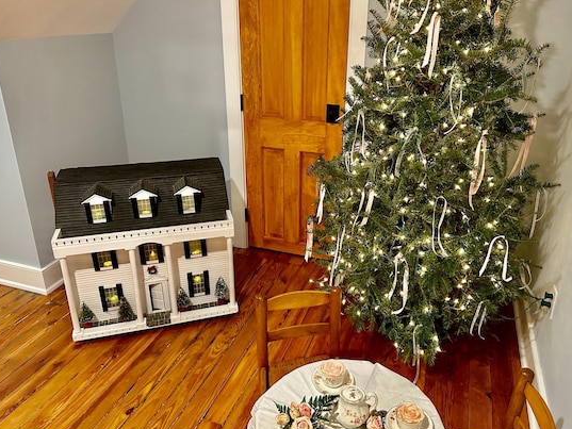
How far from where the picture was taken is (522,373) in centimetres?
155

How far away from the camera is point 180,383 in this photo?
255cm

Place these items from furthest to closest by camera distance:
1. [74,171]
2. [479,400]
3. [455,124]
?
1. [74,171]
2. [479,400]
3. [455,124]

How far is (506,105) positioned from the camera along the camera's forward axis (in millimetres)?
2175

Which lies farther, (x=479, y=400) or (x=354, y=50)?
(x=354, y=50)

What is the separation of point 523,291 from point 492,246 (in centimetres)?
67

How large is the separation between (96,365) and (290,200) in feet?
5.29

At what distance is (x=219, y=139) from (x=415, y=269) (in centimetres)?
185

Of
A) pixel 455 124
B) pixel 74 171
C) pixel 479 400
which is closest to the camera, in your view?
pixel 455 124

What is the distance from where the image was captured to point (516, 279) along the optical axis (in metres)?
2.35

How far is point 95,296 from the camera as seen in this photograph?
2.84m

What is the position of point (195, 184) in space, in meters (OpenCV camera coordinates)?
(-0.51, -0.17, 2.83)

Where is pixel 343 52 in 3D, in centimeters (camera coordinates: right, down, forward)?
(35, -99, 303)

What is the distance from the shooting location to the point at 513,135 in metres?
2.13

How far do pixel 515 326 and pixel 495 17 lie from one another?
181 centimetres

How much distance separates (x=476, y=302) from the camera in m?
2.33

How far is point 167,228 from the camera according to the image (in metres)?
2.77

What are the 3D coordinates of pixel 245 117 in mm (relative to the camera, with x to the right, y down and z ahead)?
(-277, -667, 3439)

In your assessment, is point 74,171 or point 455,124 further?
point 74,171

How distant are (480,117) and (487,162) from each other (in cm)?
20

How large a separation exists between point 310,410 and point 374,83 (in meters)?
1.39

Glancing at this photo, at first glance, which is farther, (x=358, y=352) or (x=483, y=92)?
(x=358, y=352)

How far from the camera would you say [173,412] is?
238 centimetres
